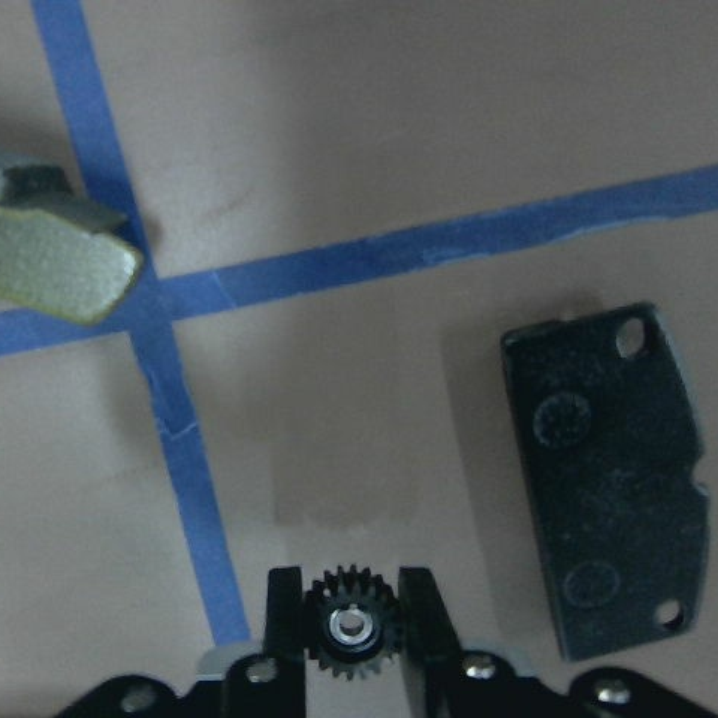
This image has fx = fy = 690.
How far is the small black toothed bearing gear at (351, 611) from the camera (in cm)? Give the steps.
True size ≈ 2.2 cm
Edge pixels: (347, 571), (359, 676)
Apparent size = sqrt((359 - 347)^2 + (676 - 571)^2) = 106 px
Distance = focal length * true size / apparent size = 690 * 2.2 / 106 = 14.3 cm
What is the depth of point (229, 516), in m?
0.175
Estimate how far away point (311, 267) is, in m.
0.158
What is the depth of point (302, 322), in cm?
16.1
